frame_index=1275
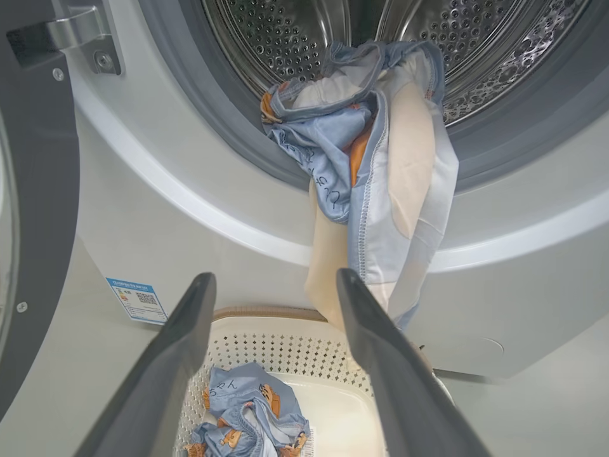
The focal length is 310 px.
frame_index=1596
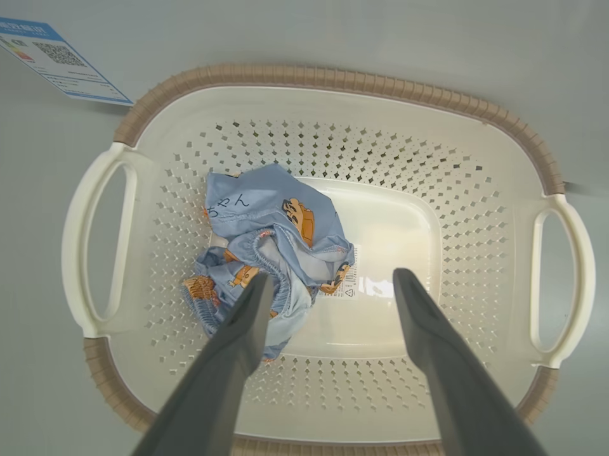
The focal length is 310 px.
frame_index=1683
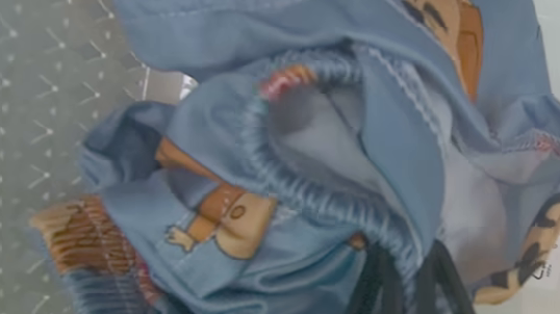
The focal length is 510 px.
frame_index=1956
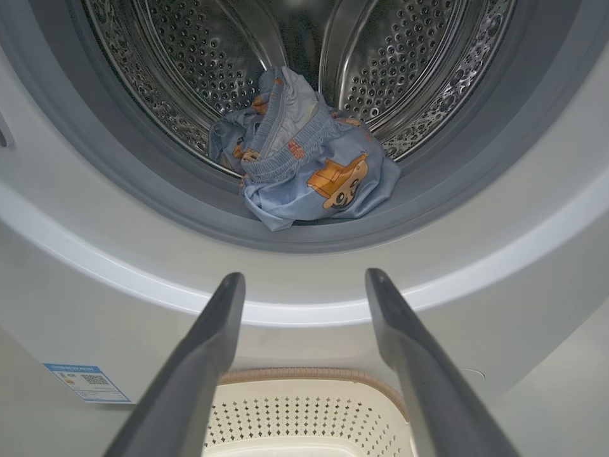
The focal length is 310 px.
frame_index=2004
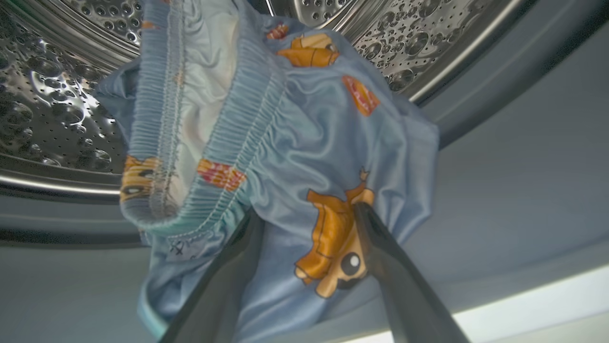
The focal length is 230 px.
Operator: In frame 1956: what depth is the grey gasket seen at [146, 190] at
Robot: Maybe 21.2 centimeters.
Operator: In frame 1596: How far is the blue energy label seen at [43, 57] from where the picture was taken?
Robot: It's roughly 21.9 centimeters from the lens.
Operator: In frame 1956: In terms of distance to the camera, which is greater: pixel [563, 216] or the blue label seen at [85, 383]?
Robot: Probably the blue label seen at [85, 383].
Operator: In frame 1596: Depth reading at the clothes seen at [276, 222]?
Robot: Roughly 25.2 centimeters from the viewpoint.
